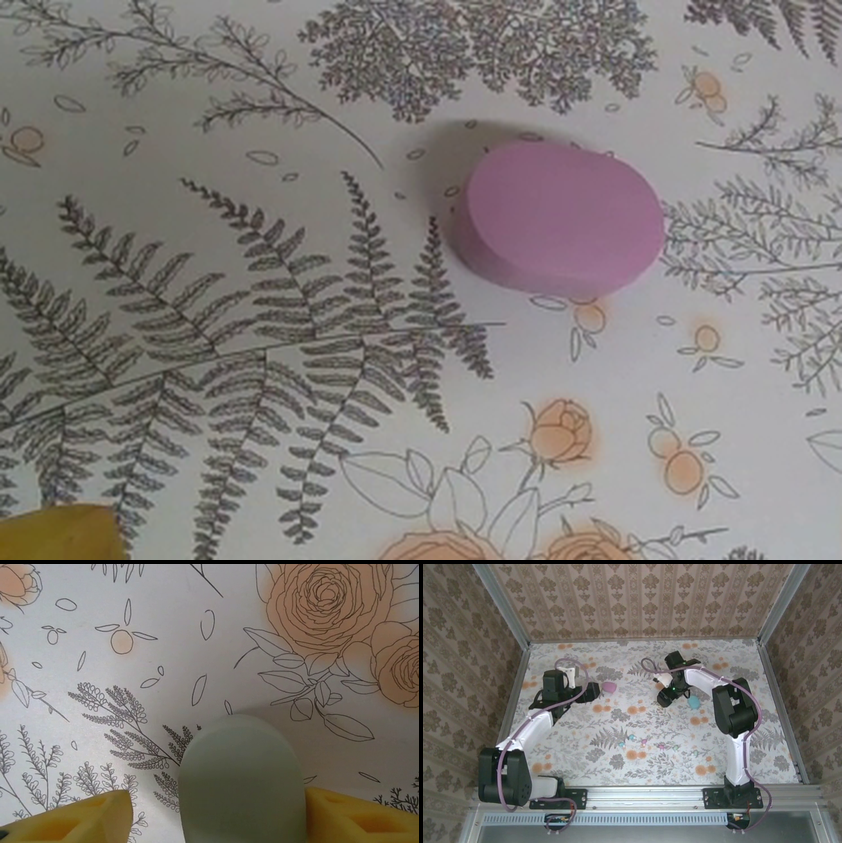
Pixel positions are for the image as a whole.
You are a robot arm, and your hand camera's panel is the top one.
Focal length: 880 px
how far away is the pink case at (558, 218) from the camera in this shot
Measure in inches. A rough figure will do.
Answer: Somewhere near 10 in.
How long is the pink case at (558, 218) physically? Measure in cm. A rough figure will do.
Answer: About 6 cm.
